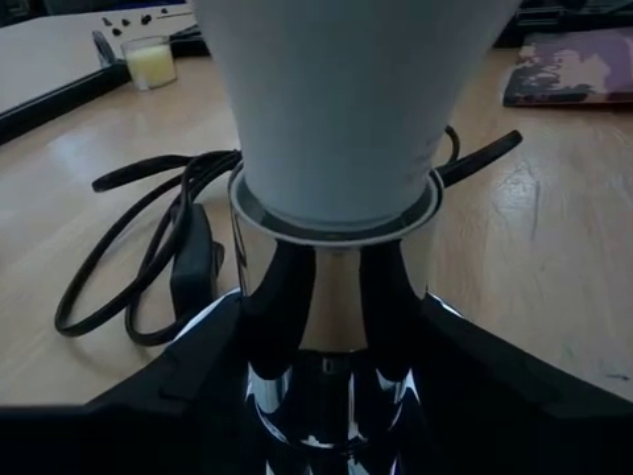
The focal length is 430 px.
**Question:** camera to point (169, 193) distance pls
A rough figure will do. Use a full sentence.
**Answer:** The distance from the camera to point (169, 193) comes out to 246 millimeters.

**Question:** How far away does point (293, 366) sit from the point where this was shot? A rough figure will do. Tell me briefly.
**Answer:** Point (293, 366) sits 91 millimeters from the camera.

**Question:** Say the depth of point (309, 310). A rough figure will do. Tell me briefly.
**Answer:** The z-distance from the camera to point (309, 310) is 83 millimeters.

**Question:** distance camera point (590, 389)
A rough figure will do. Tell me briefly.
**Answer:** The photo places point (590, 389) at a depth of 64 millimeters.

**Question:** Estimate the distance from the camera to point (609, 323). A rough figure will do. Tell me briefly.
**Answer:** Looking through the camera, point (609, 323) is about 149 millimeters away.

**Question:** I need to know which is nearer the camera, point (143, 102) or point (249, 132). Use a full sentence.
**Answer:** Of point (143, 102) and point (249, 132), the lower depth value goes to point (249, 132).

